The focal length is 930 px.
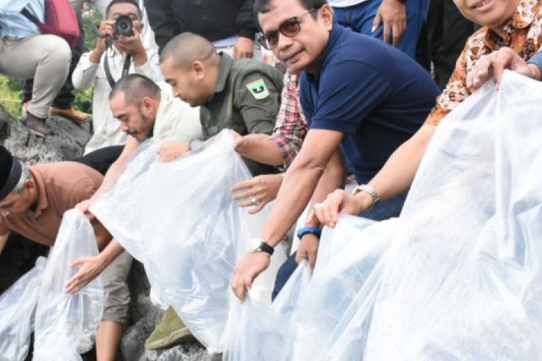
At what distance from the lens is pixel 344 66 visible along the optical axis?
3232mm

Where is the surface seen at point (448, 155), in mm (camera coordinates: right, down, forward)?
(469, -65, 2471)

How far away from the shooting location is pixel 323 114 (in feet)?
10.6

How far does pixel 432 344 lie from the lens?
7.16 feet

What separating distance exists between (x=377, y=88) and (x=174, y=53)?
137 centimetres

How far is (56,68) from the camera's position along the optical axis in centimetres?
682

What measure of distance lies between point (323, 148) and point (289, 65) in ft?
1.17

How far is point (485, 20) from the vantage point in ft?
9.23

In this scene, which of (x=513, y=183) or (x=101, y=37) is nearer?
(x=513, y=183)

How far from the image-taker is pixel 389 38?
14.0 ft

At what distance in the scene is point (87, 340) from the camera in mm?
5348

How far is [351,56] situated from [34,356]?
268 centimetres

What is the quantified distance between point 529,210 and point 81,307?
3322 millimetres

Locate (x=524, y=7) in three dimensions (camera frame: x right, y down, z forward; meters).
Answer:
(0.75, -0.51, 2.79)

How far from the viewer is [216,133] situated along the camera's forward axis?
454 cm

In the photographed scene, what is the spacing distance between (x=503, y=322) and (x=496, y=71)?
2.21 ft

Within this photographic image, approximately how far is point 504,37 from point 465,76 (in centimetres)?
16

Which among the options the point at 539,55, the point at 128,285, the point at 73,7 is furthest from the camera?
the point at 73,7

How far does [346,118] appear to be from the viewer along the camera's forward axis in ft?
10.6

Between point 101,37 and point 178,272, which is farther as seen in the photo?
point 101,37

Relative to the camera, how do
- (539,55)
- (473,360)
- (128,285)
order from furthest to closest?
(128,285), (539,55), (473,360)

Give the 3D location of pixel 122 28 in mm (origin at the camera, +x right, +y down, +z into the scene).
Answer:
(-924, -945, 5807)

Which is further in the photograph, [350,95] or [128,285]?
[128,285]
